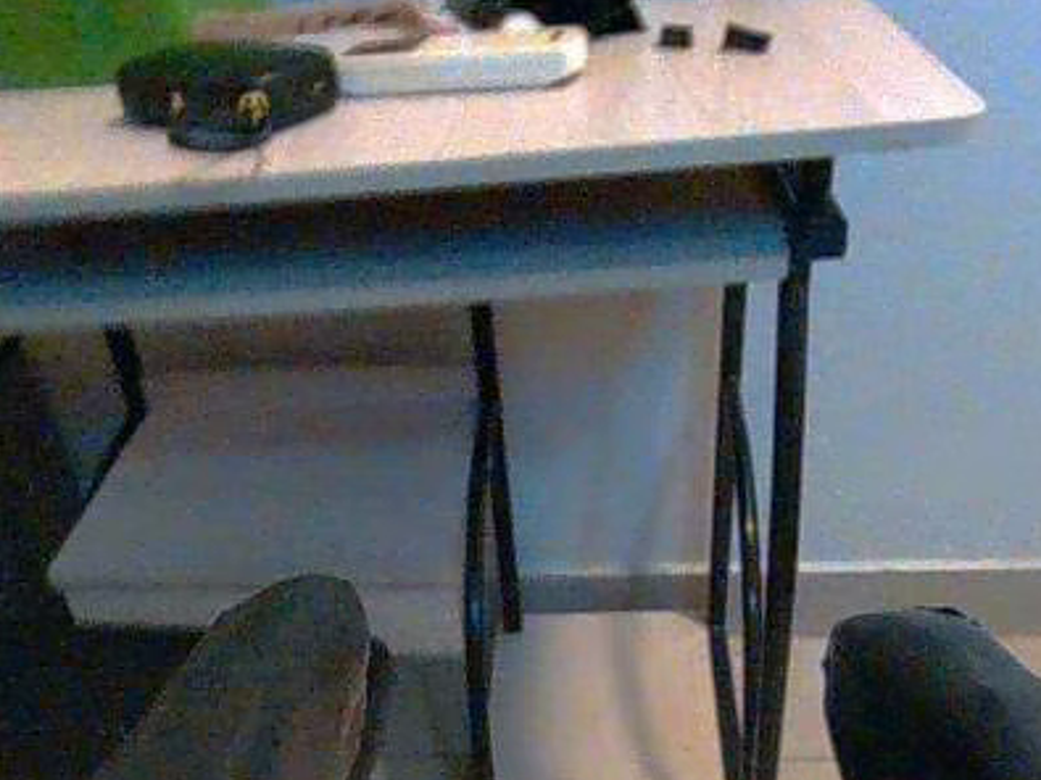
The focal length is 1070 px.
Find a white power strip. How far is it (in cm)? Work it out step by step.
Location: (478, 59)
Endpoints: (339, 69), (586, 55)
Apparent size = √((586 − 339)² + (69 − 55)²) = 247 px
Real size ≈ 13.5 cm
Distance from the camera = focal length × real size / apparent size = 1070 × 13.5 / 247 = 58.5 cm
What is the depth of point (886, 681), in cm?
9.0
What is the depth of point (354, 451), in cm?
97.2
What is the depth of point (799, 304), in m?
0.611
